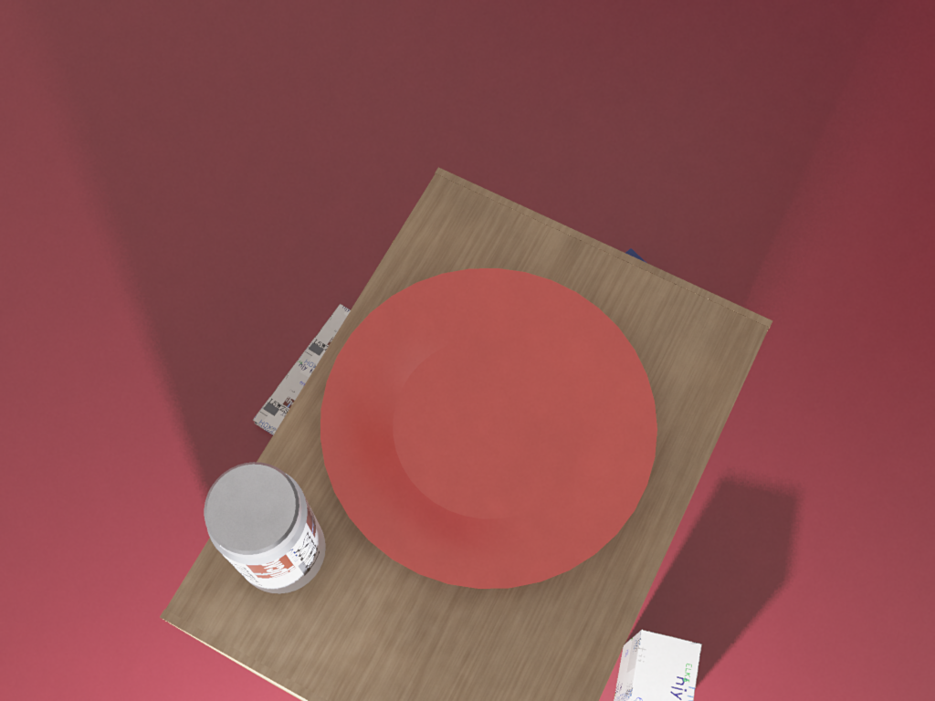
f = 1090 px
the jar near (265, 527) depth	2 ft
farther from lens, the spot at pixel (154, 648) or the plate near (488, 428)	The spot at pixel (154, 648)
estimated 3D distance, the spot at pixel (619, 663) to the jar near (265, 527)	2 ft
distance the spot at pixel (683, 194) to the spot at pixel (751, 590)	2 ft
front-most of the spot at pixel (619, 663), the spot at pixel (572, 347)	The spot at pixel (572, 347)
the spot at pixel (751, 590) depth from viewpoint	4 ft
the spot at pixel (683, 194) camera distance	5 ft
